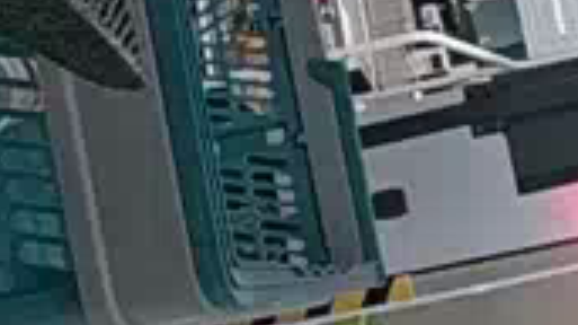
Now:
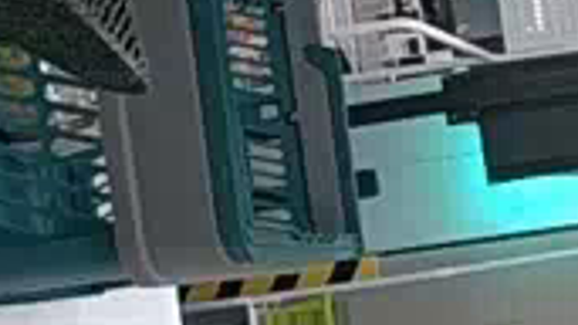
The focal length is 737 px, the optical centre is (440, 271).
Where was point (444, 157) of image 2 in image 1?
[472, 171]
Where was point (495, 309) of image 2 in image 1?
[534, 323]
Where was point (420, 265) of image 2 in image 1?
[455, 282]
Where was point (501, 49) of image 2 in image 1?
[524, 55]
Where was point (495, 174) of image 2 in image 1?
[524, 185]
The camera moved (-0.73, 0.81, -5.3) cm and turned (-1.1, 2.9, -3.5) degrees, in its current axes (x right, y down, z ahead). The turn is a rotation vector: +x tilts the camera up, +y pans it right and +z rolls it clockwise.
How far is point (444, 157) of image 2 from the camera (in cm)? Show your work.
Match in image 1: (472, 171)
Lens distortion: small
Corrected for the turn = (472, 171) rotated by (1.1, -2.9, 3.5) degrees = (441, 158)
Disparity in x = 441 - 444 = -3 px, too small to triangulate
Depth by eye ≈ 238.9 cm
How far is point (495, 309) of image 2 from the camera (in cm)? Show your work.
Match in image 1: (534, 323)
Lens distortion: small
Corrected for the turn = (534, 323) rotated by (1.1, -2.9, 3.5) degrees = (493, 313)
Disparity in y = 313 - 309 = 4 px, too small to triangulate
Depth by eye ≈ 236.4 cm
